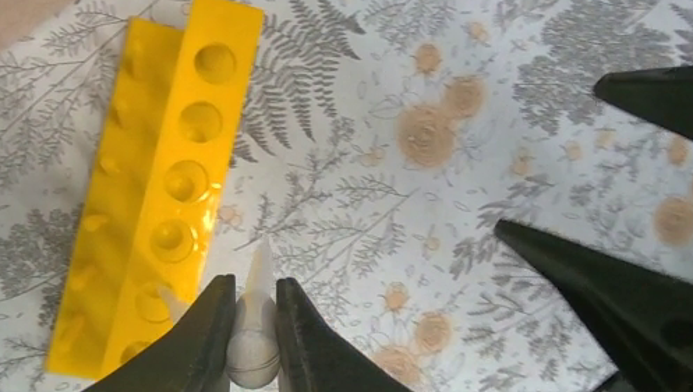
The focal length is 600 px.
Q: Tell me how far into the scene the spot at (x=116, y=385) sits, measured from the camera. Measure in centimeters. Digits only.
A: 7.7
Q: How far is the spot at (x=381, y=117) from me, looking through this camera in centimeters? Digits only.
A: 43.6
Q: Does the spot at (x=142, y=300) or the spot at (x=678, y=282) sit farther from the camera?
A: spot at (x=142, y=300)
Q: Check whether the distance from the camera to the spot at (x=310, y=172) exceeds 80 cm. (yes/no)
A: No.
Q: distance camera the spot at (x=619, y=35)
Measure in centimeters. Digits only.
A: 49.9
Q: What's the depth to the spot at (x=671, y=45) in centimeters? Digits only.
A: 51.4
